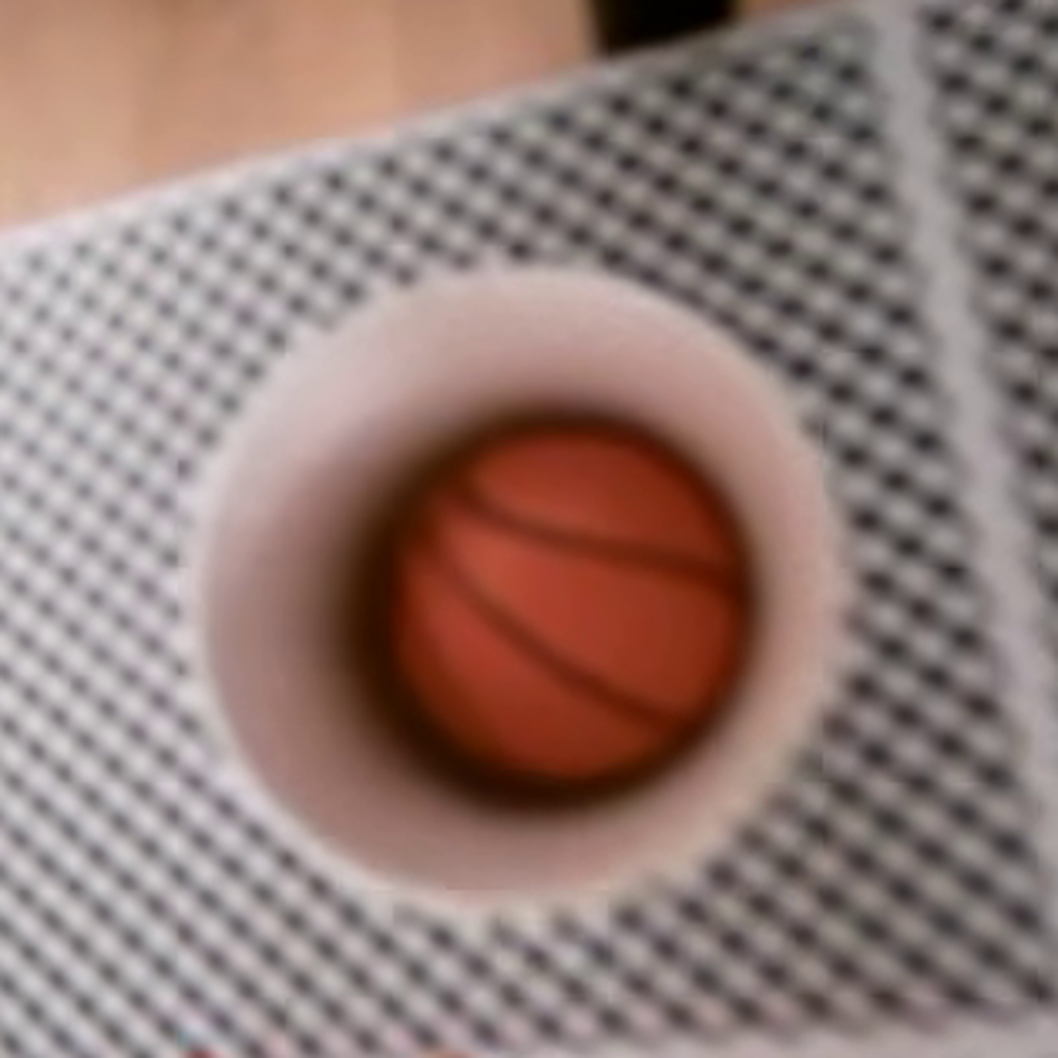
open gripper how much for the basketball located at 569,596 in millimeters? Return JSON.
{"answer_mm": 69}
How far is the cream-white cup located at 297,683 from me, looking through this camera in millimeters? Return JSON.
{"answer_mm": 195}
